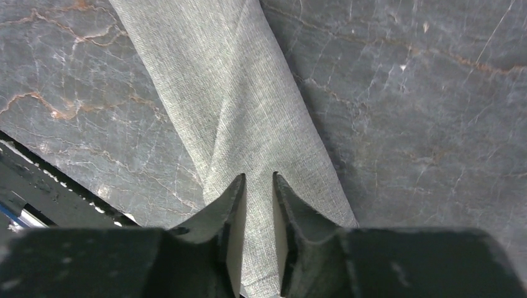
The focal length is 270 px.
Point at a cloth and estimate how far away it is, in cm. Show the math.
Position in the image: (207, 48)
Opposite edges: (187, 150), (300, 97)
Span in the image = √((300 − 187)² + (150 − 97)²) = 125 px
Physical span ≈ 7.8 cm
Distance = focal length × physical span / span in the image = 270 × 7.8 / 125 = 16.8 cm
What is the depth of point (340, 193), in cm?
15.8
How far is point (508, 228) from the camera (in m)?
0.155
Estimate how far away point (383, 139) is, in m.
0.166
